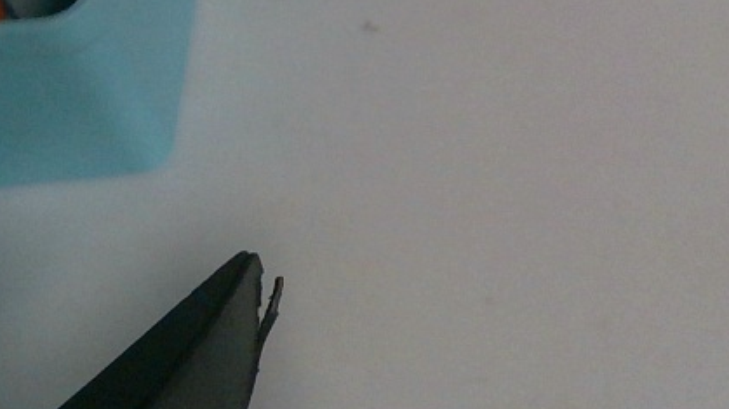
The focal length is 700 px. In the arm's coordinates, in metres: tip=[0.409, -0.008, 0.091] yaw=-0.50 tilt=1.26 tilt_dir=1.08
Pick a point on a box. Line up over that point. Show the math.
Box: pixel (65, 94)
Where the gripper would land: below the picture
Error right in the picture ≈ -0.152 m
Error up in the picture ≈ 0.118 m
Picture right, in the arm's axes = (cos(yaw), sin(yaw)) = (cos(-0.50), sin(-0.50)) = (0.878, -0.479)
Picture up, in the arm's axes = (-sin(yaw), cos(yaw)) = (0.479, 0.878)
Move = error right × picture right + error up × picture up = -0.152 × (0.878, -0.479) + 0.118 × (0.479, 0.878) = (-0.077, 0.176) m
Goal = tip + move = (0.409, -0.008) + (-0.077, 0.176) = (0.332, 0.168) m
Distance to move = √((-0.077)² + 0.176²) = 0.192 m
Lined up already (within 0.02 m)? 0.192 ≥ 0.02, so no
